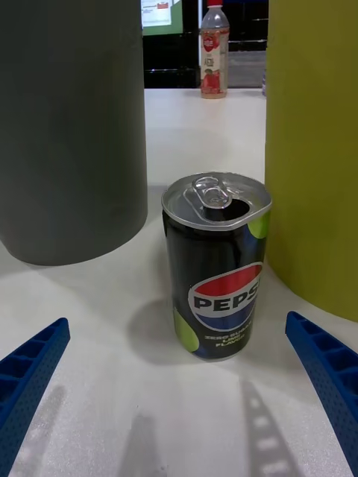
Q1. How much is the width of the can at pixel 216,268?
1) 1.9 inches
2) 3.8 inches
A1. 1)

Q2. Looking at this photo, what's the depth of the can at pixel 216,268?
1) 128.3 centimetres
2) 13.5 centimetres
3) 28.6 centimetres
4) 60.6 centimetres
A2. 2)

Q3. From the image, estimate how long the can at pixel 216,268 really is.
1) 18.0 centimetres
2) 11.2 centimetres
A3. 2)

